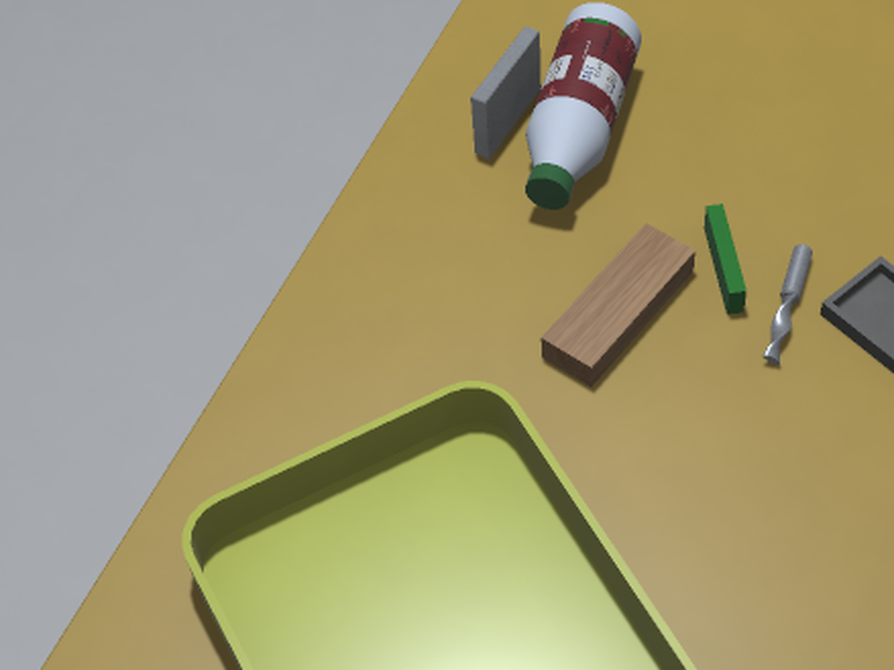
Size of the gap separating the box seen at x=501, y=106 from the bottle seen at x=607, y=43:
0.8cm
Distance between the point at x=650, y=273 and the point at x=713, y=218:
6.1cm
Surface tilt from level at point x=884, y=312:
0 degrees
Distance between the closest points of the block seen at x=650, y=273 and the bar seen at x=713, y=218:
1.4cm
